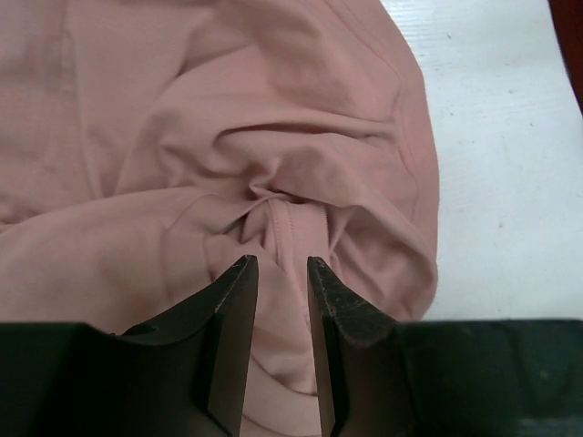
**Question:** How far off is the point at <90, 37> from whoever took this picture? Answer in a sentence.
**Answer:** From the lens, the point at <90, 37> is about 17.6 centimetres away.

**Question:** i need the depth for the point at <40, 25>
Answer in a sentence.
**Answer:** The z-distance from the camera to the point at <40, 25> is 17.4 centimetres.

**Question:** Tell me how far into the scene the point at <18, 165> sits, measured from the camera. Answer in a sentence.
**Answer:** In this image, the depth of the point at <18, 165> is roughly 18.5 centimetres.

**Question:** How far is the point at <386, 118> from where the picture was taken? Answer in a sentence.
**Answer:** From the lens, the point at <386, 118> is about 19.6 centimetres away.

